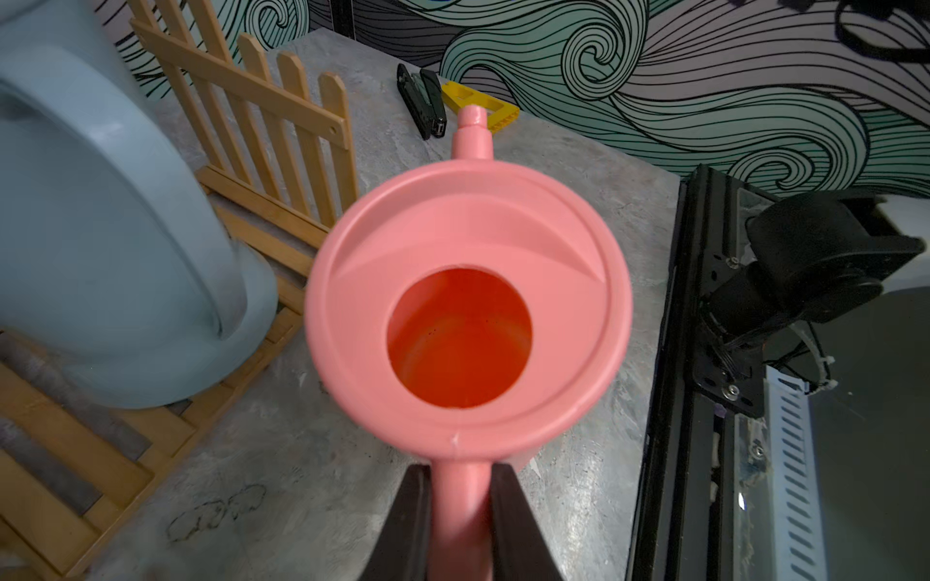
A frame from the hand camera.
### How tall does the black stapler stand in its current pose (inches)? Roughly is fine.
1 in

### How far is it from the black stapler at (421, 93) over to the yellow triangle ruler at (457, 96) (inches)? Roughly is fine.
3 in

